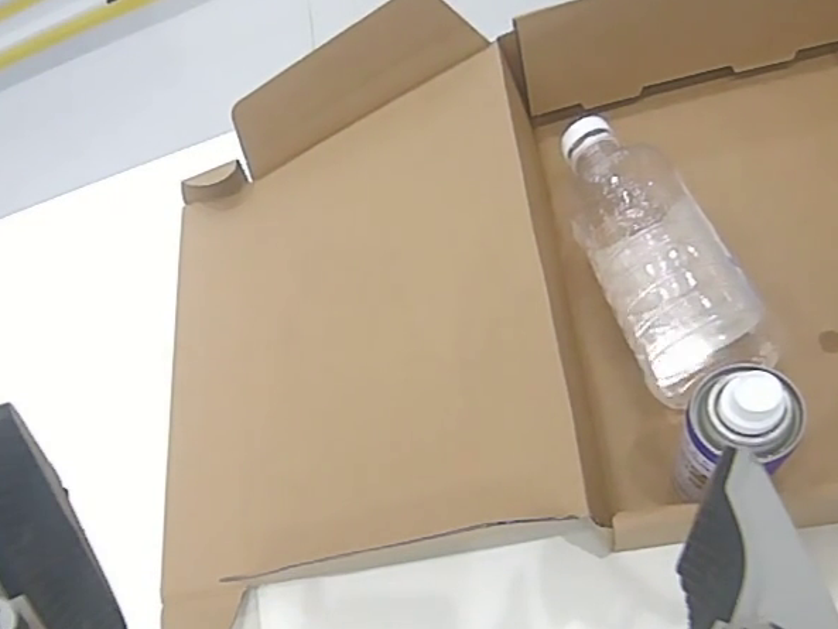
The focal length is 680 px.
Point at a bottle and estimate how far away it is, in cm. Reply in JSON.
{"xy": [681, 298], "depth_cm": 33.7}
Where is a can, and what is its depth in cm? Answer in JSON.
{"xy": [745, 407], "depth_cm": 25.9}
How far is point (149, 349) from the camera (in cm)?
50.2
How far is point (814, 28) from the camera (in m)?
0.402
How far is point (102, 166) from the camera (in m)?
1.878
